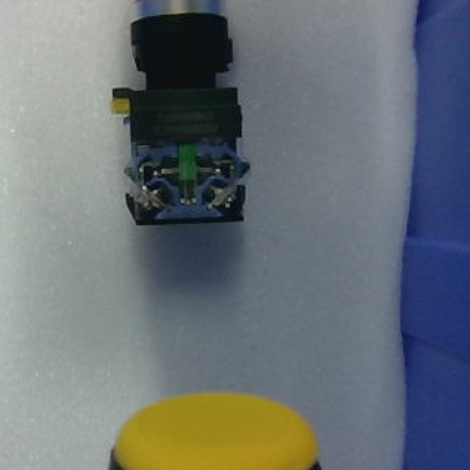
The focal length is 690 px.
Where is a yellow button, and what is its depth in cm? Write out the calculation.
Pixel: (202, 444)
Opposite edges: (116, 444), (316, 444)
Apparent size = 316 - 116 = 200 px
Actual size ≈ 3.9 cm
Depth = focal length · actual size / apparent size = 690 · 3.9 / 200 = 13.5 cm
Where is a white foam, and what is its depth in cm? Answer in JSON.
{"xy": [61, 315], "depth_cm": 23.2}
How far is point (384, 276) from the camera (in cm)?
23.4
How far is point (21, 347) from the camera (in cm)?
23.2
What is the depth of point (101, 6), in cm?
22.7
